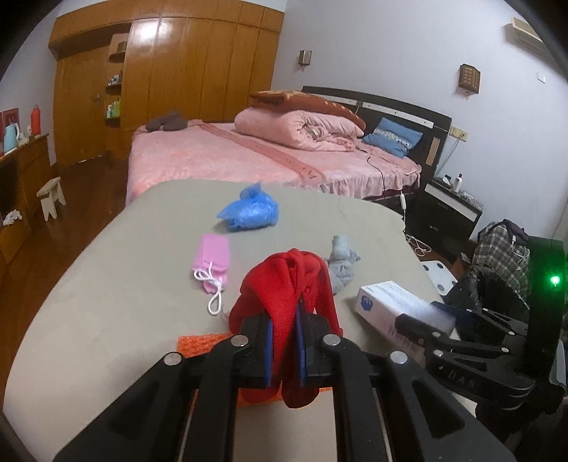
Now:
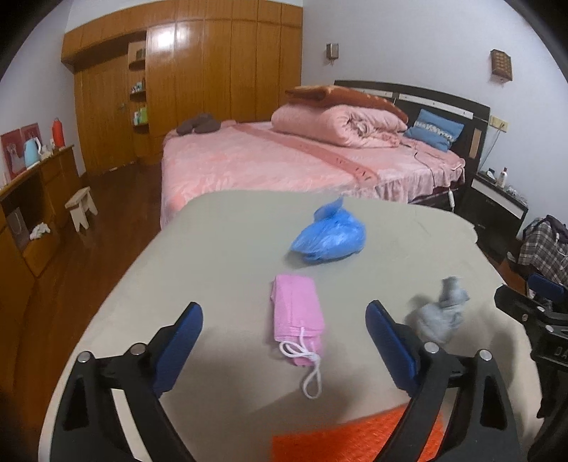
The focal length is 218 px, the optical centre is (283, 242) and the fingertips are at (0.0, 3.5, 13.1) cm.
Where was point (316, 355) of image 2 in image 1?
[218, 282]
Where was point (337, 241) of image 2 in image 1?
[251, 213]
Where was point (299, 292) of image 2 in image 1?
[215, 243]
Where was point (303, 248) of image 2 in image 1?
[225, 217]
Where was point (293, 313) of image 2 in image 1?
[207, 254]
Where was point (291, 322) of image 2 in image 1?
[204, 259]
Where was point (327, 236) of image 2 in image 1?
[243, 209]
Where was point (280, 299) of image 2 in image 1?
[201, 247]
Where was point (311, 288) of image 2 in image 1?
[225, 242]
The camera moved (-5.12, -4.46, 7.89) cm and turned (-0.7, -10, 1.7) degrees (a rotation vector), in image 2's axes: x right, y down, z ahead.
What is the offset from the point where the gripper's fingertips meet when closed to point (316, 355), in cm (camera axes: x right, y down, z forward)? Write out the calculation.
Same point in image 1: (218, 282)
Lens distortion: too large to triangulate
Depth ≈ 14.9 cm
Right of the camera ≈ 2.5 cm
Down from the camera ≈ 8.7 cm
From the fingertips = (right, down, depth) - fingertips = (2.5, 8.7, 14.9) - (0.0, 3.5, 13.1) = (2.5, 5.2, 1.8) cm
Between the fingers? no
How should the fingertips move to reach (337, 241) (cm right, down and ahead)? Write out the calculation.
Same point in image 1: (251, 213)
Lens distortion: small
Without the rotation = (251, 213) rotated by (0.7, 10, -1.7) degrees = (288, 211)
Parallax in x = 288 - 337 = -49 px
Pixels from centre = 288 - 283 = 5 px
Depth = (focal length · move right - pixels from centre · move ahead) / parallax = (218 · (-5.12) - 5 · 7.89) / (-49) = (-1116.16 - 39.45) / (-49) = -1155.61 / (-49) = 23.6 cm
Right of the camera = (x - centre x) · depth / focal length = (337 - 283) · 23.6 / 218 = 5.8 cm
Down from the camera = (y - centre y) · depth / focal length = (241 - 242) · 23.6 / 218 = -0.1 cm
From the fingertips = (right, down, depth) - fingertips = (5.8, -0.1, 23.6) - (0.0, 3.5, 13.1) = (5.8, -3.6, 10.5) cm
Between the fingers? no
